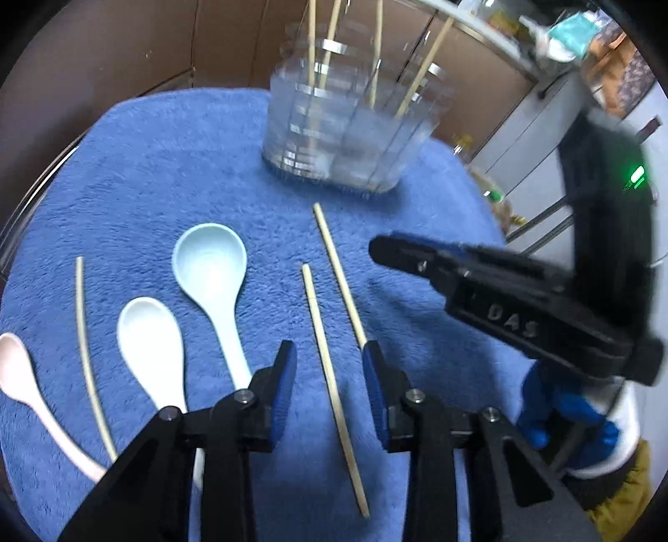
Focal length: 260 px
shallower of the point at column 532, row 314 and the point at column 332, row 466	point at column 532, row 314
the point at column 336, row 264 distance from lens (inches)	7.9
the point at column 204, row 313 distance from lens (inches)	6.2
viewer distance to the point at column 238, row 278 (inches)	6.5
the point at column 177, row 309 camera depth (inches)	6.0
